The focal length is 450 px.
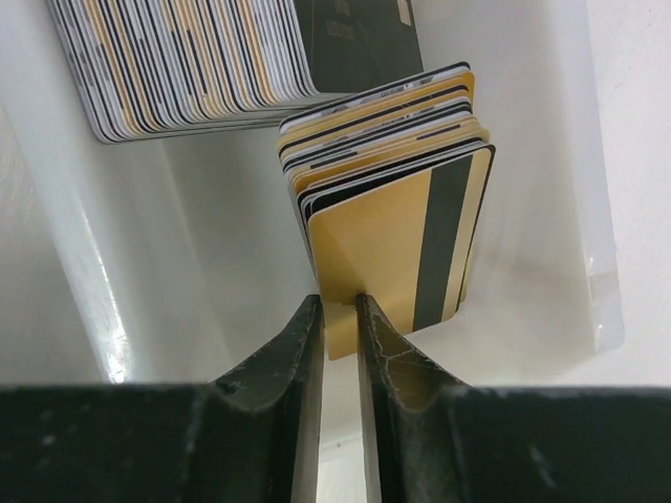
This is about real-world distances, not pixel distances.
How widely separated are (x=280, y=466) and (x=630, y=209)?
0.198 m

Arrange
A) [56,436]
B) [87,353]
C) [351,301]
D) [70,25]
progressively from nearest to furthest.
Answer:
[56,436] → [70,25] → [351,301] → [87,353]

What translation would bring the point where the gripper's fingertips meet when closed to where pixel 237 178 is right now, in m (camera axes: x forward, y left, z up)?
(0.018, 0.037, 0.044)

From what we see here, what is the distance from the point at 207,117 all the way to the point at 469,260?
8.8 cm

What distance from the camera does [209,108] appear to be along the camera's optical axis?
0.113 meters

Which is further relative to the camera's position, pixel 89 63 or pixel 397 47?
pixel 397 47

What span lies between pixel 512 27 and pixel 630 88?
0.193ft

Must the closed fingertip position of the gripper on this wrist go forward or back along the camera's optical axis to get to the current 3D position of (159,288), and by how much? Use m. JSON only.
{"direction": "forward", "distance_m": 0.020}

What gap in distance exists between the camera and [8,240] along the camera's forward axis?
6.26 inches

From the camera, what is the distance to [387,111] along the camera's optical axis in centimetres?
11.4

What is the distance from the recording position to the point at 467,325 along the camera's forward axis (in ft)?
0.624

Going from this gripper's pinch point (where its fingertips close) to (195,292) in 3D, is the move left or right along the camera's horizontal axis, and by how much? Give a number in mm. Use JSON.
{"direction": "left", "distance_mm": 54}

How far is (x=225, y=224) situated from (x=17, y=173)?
0.234 ft

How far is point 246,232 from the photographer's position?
0.171m

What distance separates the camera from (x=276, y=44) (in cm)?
10.9

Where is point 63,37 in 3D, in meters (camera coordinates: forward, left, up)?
(0.112, 0.067, 0.053)

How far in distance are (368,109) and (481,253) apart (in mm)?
97

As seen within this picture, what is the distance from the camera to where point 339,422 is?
0.620 ft

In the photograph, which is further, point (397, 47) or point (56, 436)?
point (397, 47)

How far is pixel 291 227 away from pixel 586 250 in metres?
0.128

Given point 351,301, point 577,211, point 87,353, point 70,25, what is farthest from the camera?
point 577,211

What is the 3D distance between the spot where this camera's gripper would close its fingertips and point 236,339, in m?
0.052

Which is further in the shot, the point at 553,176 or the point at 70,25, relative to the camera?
the point at 553,176

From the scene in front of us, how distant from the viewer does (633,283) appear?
0.200 m

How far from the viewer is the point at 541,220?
188mm

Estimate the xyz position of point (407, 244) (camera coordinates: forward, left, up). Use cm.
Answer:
(13.0, -2.1, 0.2)

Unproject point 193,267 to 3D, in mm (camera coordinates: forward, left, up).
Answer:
(170, 53, -6)
